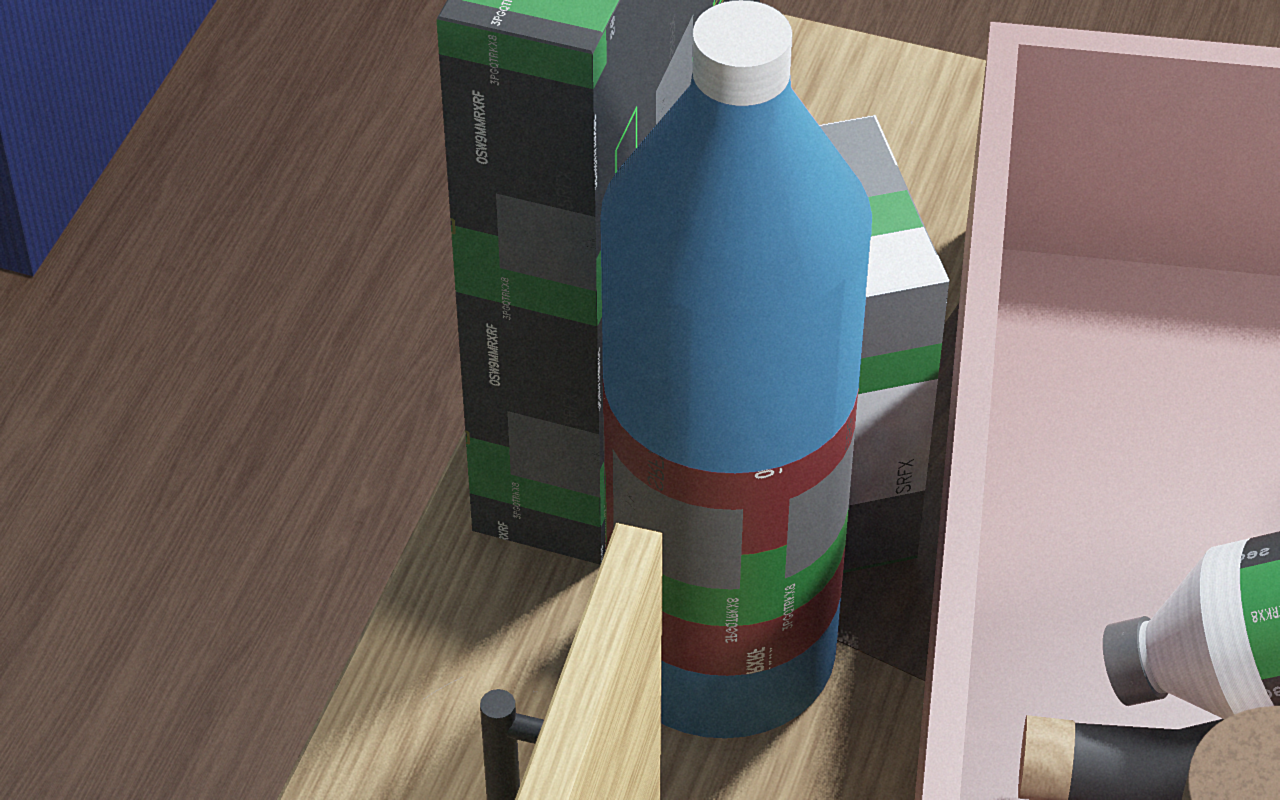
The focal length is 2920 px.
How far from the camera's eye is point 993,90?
1150 millimetres

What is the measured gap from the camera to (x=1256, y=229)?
1226mm

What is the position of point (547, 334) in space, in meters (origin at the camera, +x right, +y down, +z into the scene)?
(-0.033, -0.024, 1.053)

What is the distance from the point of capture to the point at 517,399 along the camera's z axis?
108.6cm

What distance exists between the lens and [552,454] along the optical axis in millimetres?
1103

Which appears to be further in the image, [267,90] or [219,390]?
[267,90]

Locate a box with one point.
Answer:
(539, 237)

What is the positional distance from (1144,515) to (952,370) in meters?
0.106

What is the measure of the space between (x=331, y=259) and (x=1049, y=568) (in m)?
1.205

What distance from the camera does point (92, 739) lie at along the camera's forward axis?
1.968 m

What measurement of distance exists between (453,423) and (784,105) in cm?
127.4

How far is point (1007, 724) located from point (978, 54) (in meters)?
1.396

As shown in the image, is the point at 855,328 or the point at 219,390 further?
the point at 219,390

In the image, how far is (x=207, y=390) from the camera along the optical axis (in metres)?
2.175

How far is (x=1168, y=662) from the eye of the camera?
3.314ft

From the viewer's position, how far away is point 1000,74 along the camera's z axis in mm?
1156

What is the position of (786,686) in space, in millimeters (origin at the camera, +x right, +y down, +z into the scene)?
(54, 106, 1077)

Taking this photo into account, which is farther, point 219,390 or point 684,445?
point 219,390
